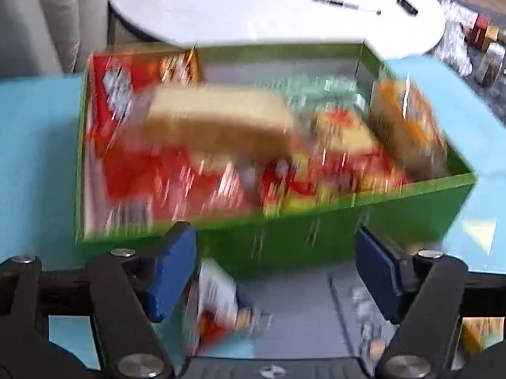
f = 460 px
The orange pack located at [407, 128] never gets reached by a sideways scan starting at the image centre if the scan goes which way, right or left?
left

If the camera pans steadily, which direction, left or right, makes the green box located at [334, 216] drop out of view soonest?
left

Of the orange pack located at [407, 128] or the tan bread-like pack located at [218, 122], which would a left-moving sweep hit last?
the tan bread-like pack

